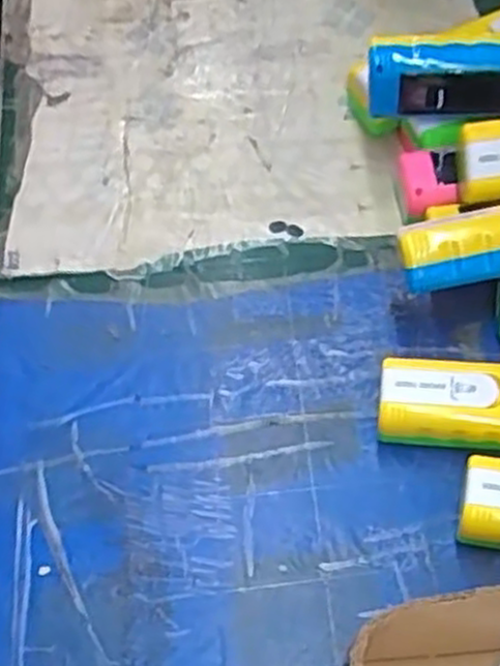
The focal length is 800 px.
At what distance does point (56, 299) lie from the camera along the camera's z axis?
481 millimetres

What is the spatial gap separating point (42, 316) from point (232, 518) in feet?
0.54

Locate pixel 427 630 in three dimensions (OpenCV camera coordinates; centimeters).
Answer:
(7.4, 12.4, 31.6)

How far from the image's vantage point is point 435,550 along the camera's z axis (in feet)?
1.26

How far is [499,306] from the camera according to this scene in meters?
0.44

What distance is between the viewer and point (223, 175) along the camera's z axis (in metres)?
0.53

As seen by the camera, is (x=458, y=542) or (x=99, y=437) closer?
(x=458, y=542)

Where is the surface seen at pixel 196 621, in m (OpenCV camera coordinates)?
(-0.026, 0.137, 0.368)

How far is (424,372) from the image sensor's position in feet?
1.32

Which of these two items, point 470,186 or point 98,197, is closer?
point 470,186

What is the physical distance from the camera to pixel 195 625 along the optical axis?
367 mm

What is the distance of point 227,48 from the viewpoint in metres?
0.60

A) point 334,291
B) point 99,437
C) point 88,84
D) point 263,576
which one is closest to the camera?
point 263,576

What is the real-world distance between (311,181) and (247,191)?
0.132 feet

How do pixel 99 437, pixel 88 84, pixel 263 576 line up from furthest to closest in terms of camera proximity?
pixel 88 84 > pixel 99 437 > pixel 263 576

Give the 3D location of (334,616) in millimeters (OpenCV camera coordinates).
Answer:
(40, 136, 365)

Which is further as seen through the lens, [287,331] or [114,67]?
[114,67]

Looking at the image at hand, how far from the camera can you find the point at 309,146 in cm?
54.0

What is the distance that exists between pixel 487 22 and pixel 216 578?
396mm

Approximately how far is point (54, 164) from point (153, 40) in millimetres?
131

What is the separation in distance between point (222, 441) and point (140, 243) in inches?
5.57

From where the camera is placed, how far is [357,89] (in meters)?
0.55

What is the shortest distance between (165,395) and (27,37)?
0.31 metres
